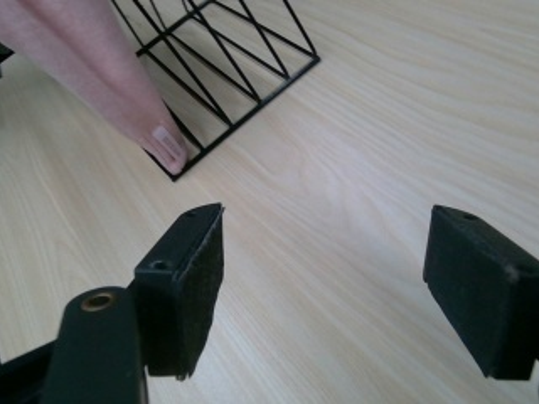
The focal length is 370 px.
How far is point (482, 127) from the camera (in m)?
0.24
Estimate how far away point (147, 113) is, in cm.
25.2
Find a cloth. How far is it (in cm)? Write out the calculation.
Pixel: (93, 76)
Opposite edges: (67, 87), (117, 21)
Apparent size = sqrt((117 - 67)^2 + (87 - 21)^2) = 83 px
Actual size: about 5.1 cm
Depth = focal length * actual size / apparent size = 370 * 5.1 / 83 = 22.7 cm
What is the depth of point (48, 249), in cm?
29.6
